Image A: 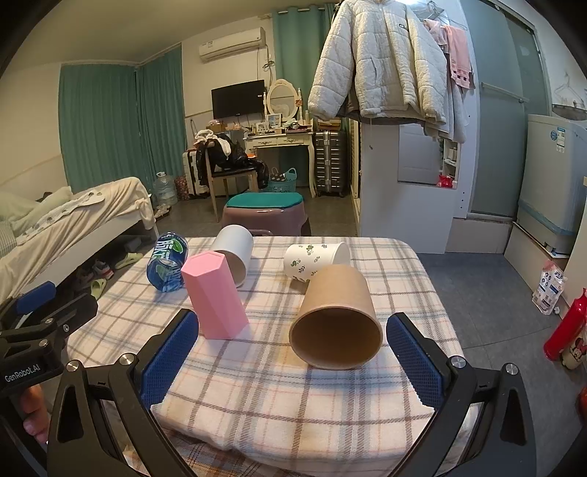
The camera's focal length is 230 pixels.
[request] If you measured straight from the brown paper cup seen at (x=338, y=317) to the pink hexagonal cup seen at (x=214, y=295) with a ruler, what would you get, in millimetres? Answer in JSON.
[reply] {"value_mm": 148}
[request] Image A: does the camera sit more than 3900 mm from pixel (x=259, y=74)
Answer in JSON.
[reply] {"value": false}
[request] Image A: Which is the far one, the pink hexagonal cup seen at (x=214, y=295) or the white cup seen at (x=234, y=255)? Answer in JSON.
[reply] {"value": "white cup"}
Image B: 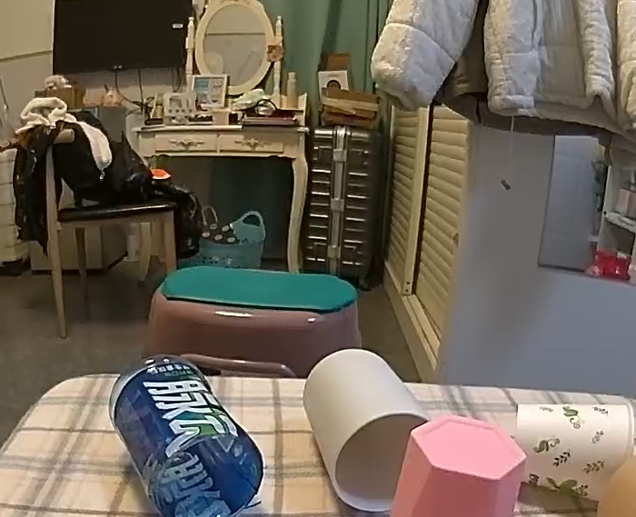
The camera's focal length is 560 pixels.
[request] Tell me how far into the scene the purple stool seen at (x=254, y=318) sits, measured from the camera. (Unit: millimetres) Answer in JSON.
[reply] {"value_mm": 792}
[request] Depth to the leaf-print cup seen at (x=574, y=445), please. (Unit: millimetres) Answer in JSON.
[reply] {"value_mm": 317}
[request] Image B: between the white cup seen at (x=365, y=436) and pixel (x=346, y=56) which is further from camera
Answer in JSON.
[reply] {"value": "pixel (x=346, y=56)"}
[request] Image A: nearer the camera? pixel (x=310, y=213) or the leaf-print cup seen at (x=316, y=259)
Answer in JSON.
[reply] {"value": "leaf-print cup seen at (x=316, y=259)"}
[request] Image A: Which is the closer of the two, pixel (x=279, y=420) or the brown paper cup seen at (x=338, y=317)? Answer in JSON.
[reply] {"value": "pixel (x=279, y=420)"}
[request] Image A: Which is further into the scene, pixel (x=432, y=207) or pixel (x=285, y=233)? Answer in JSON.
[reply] {"value": "pixel (x=432, y=207)"}
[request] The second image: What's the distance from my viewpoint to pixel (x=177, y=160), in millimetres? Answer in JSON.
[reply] {"value_mm": 2572}
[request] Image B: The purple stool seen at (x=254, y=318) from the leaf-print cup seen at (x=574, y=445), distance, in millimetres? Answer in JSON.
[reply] {"value_mm": 541}
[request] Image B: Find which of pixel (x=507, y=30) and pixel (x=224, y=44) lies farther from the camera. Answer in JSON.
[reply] {"value": "pixel (x=224, y=44)"}
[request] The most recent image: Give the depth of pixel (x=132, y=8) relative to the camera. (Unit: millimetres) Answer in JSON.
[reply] {"value_mm": 2583}
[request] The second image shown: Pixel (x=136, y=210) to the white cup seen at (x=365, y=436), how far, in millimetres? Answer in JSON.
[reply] {"value_mm": 1620}
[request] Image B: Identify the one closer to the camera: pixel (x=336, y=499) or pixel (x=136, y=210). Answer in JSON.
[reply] {"value": "pixel (x=336, y=499)"}
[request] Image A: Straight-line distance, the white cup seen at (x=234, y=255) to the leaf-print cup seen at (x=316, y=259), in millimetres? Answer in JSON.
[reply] {"value_mm": 115}
